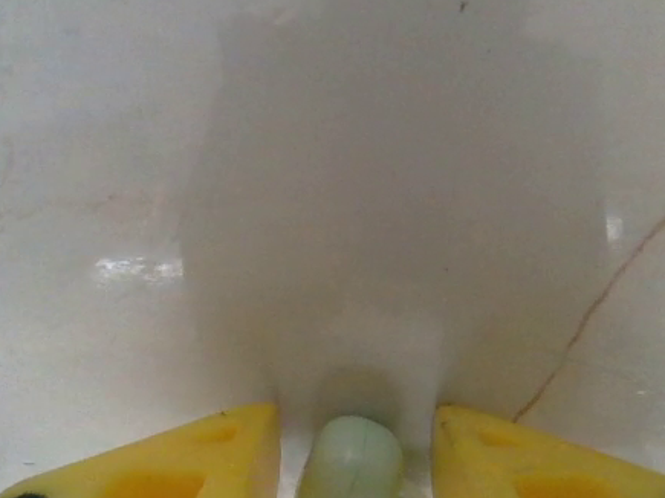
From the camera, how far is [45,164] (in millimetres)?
75

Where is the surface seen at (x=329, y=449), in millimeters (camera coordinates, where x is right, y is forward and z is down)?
(0, 88, 29)

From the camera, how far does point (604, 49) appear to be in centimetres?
6.0

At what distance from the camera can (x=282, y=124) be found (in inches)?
2.71

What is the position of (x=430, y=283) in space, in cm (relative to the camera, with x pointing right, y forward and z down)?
(1.3, 7.9, 0.4)

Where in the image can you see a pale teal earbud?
[350, 481]

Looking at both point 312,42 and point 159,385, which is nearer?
point 312,42

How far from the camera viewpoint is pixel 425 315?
0.268 ft

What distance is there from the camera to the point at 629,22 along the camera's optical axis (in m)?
0.058

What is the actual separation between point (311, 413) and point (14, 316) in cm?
4.7

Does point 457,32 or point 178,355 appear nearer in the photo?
point 457,32

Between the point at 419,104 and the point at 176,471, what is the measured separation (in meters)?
0.051

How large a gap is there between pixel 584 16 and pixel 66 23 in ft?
0.181

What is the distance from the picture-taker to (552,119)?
65mm

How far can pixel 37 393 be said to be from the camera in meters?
0.100

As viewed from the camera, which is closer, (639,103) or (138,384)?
(639,103)

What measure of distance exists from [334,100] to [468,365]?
0.141 ft

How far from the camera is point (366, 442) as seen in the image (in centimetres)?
8.8
